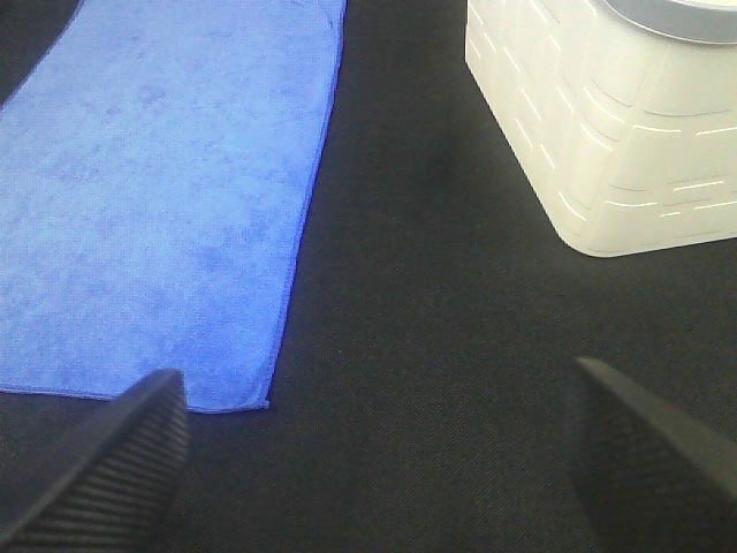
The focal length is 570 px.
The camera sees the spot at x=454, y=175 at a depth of 501 mm.
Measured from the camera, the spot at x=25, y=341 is 407 mm away.
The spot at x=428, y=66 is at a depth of 601 mm.
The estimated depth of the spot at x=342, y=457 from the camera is 351 mm.
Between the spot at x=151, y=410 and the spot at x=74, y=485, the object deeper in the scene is the spot at x=151, y=410.
